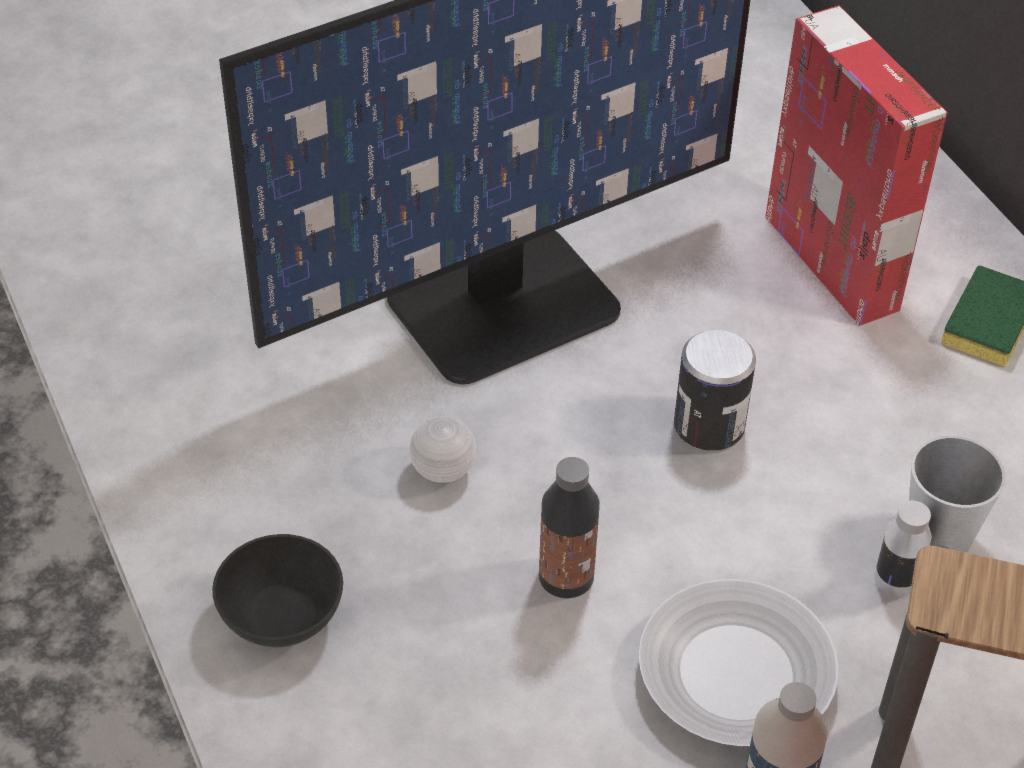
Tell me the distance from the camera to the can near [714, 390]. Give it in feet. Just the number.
6.0
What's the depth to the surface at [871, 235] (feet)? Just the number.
6.4
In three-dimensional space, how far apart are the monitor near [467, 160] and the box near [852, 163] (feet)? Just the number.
1.3
